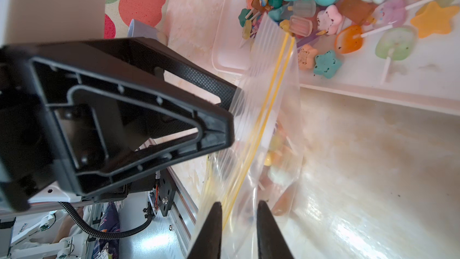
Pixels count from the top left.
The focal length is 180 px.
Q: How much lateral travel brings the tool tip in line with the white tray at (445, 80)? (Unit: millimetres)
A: right by 133 mm
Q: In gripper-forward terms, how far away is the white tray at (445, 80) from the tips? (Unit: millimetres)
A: approx. 50 mm
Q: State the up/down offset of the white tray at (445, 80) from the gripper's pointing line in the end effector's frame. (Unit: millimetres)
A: up by 50 mm
